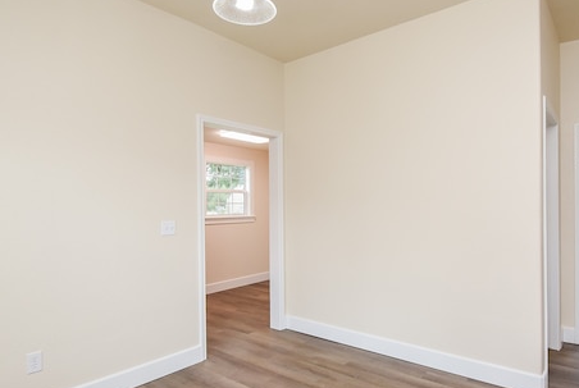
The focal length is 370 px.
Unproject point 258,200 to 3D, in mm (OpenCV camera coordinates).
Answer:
(-555, 135, 6868)

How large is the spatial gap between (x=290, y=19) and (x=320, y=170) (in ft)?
4.62

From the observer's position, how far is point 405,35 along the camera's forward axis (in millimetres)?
3229

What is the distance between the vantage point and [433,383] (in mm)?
2644

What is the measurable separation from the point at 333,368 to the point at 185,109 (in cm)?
251

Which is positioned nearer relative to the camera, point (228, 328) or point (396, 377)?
point (396, 377)

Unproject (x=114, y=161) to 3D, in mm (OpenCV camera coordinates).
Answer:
(-1264, -223, 2836)

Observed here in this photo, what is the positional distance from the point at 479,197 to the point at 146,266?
264 cm

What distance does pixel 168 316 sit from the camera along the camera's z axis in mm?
3077

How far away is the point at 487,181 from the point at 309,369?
6.81 feet

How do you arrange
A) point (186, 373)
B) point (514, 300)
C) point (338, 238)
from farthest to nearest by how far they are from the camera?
point (338, 238)
point (186, 373)
point (514, 300)

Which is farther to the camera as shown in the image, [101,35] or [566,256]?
[566,256]

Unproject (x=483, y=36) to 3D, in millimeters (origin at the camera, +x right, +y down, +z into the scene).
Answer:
(1471, -1183, 2776)

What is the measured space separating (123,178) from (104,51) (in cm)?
91

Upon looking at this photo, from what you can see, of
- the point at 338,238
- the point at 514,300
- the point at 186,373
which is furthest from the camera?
the point at 338,238

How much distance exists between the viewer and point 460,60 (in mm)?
2888

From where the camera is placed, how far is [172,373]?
119 inches

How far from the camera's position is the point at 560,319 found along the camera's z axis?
3.32 meters

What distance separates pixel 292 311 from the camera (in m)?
4.04

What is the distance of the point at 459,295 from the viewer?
281cm

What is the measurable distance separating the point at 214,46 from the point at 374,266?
2493 mm

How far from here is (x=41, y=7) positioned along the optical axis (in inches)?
101

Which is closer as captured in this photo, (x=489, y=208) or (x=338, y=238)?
(x=489, y=208)
